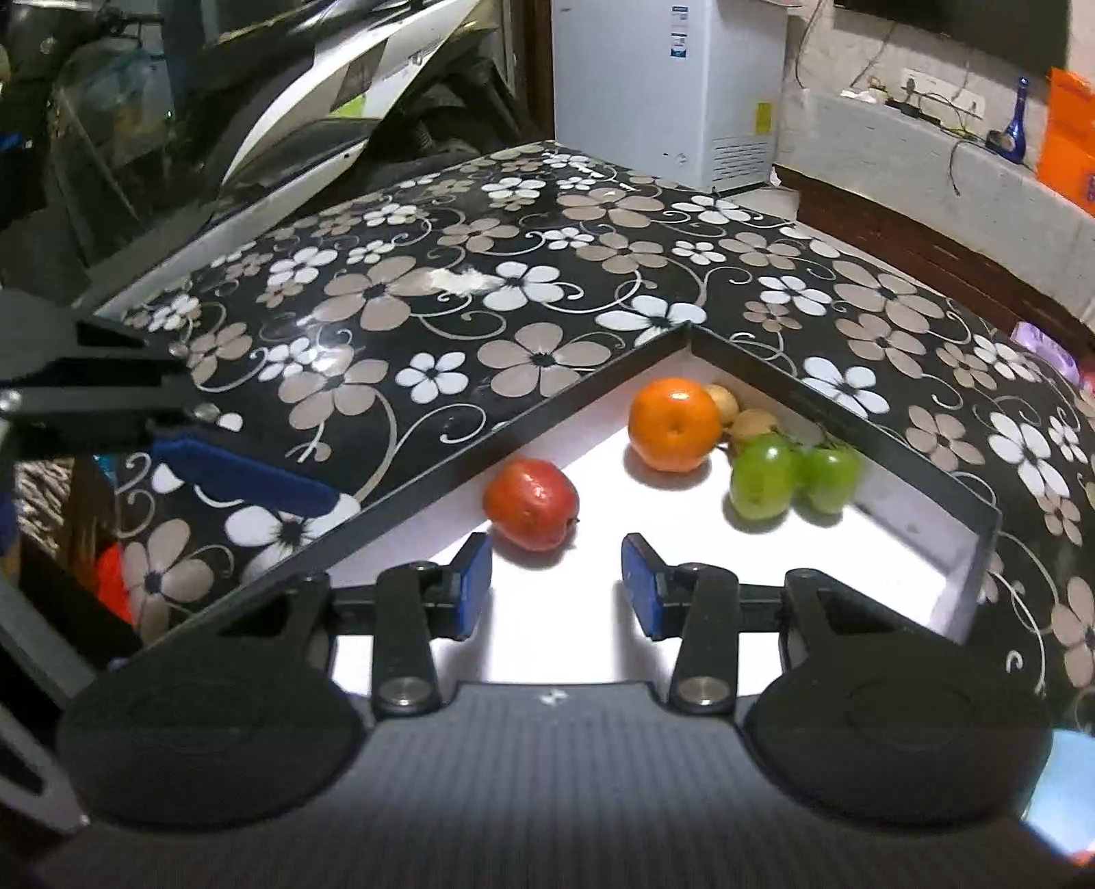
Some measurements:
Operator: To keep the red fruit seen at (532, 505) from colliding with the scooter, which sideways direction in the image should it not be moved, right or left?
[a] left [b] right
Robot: a
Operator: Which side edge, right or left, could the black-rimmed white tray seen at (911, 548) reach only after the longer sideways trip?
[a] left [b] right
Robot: a
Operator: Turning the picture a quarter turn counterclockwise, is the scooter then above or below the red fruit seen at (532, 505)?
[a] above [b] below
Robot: b
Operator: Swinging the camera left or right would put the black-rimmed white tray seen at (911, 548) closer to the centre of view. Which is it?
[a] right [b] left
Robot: a
